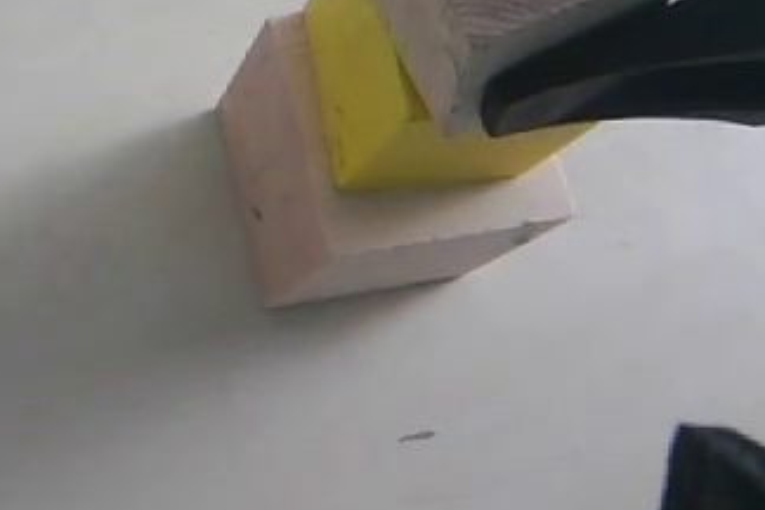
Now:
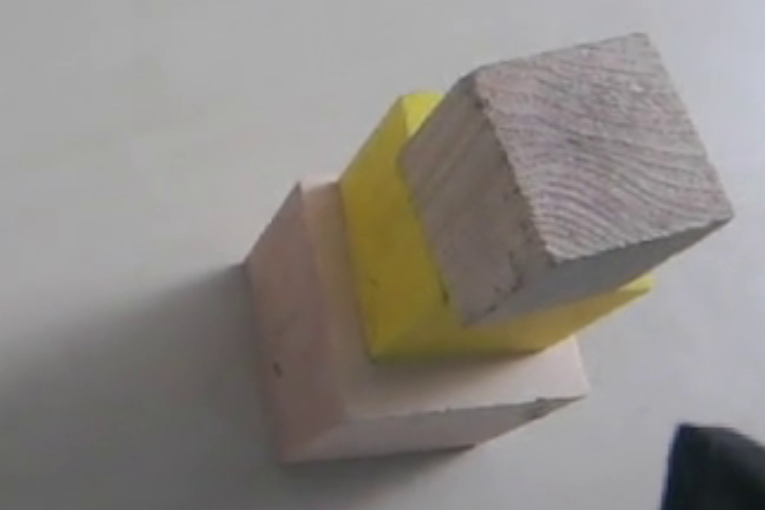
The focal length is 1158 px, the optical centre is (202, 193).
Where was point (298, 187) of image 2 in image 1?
[267, 24]
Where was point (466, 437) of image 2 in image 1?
[452, 268]
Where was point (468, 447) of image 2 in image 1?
[454, 277]
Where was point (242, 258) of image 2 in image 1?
[214, 104]
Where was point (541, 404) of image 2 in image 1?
[528, 228]
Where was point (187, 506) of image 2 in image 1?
[167, 347]
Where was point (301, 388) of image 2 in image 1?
[278, 224]
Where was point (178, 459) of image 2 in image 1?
[157, 301]
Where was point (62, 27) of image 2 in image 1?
out of view
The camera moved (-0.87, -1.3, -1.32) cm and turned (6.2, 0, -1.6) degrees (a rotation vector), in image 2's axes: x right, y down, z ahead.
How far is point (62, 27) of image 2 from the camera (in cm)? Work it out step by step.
Match in image 1: out of view, so can't triangulate
Depth by eye ~ 46.5 cm
